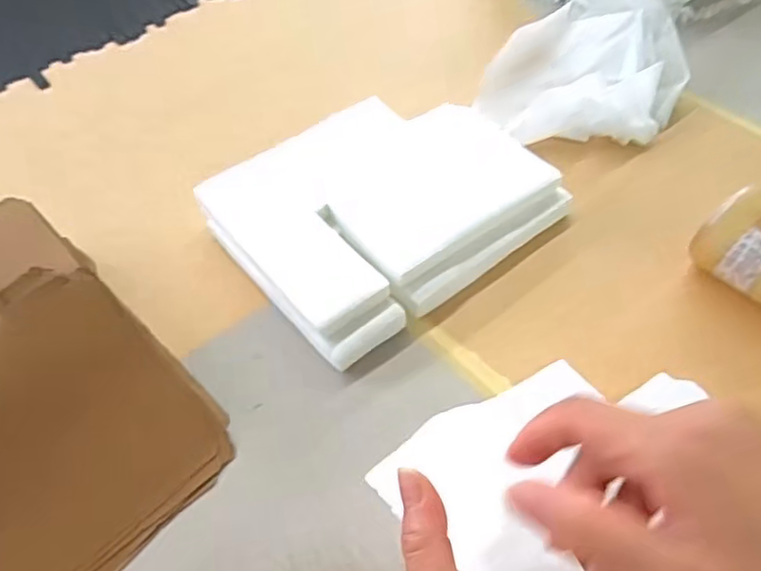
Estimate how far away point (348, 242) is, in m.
0.495
